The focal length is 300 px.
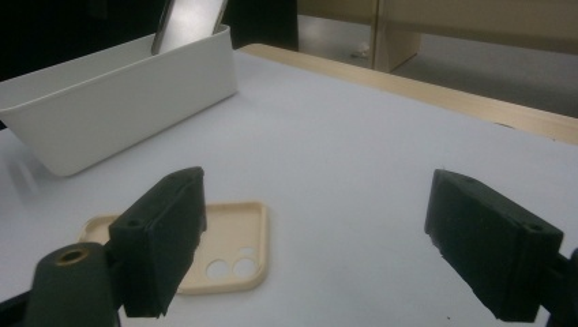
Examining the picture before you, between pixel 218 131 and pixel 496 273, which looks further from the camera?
pixel 218 131

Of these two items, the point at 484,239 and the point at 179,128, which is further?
the point at 179,128

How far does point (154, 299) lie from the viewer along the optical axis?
0.068m

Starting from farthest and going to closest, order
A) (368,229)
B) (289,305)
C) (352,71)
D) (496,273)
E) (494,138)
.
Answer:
(352,71) > (494,138) > (368,229) > (289,305) > (496,273)

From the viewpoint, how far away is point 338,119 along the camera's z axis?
1.231ft

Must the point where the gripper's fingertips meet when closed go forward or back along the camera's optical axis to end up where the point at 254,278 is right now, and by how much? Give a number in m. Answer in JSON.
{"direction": "forward", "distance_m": 0.103}

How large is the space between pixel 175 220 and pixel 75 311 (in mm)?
31

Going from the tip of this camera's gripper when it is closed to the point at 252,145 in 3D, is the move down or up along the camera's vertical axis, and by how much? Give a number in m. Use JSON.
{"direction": "up", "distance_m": 0.028}

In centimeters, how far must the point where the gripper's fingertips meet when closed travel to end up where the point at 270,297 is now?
13.3

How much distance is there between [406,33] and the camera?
1.937 meters

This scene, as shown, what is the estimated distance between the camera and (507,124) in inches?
14.32

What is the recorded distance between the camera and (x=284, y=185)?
29.4 centimetres

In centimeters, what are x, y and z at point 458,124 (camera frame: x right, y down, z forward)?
(19.7, -4.5, 34.2)

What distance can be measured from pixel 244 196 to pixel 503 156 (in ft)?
0.855

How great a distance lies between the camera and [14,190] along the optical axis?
33.0 cm

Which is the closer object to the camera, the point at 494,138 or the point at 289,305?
the point at 289,305

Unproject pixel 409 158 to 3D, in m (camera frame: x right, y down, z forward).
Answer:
(0.125, -0.005, 0.306)

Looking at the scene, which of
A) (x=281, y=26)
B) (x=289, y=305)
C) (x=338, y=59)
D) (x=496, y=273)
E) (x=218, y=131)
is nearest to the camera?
(x=496, y=273)

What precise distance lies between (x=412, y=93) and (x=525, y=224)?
42.3 centimetres

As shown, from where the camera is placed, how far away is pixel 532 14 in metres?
1.224

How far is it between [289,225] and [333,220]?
0.124ft

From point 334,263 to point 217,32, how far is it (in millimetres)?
350

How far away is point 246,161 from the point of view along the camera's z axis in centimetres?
32.8

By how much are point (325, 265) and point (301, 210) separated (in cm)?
5.8

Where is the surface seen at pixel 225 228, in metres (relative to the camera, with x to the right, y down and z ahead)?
(-0.055, 0.057, 0.259)

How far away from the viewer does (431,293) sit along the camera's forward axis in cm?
19.9

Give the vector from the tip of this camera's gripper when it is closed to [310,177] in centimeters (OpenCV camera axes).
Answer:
(1.3, 0.8, 18.7)
